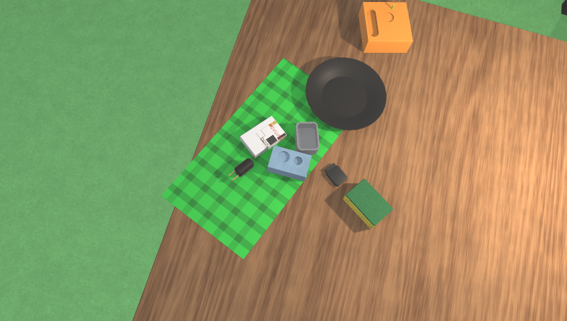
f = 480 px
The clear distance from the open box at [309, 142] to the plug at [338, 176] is 0.042 m.
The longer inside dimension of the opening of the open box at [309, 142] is 0.062 m.
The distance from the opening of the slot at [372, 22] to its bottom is 0.010 m.
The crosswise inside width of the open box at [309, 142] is 0.043 m.
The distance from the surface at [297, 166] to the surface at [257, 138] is 0.110 m.
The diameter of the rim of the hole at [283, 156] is 0.026 m.
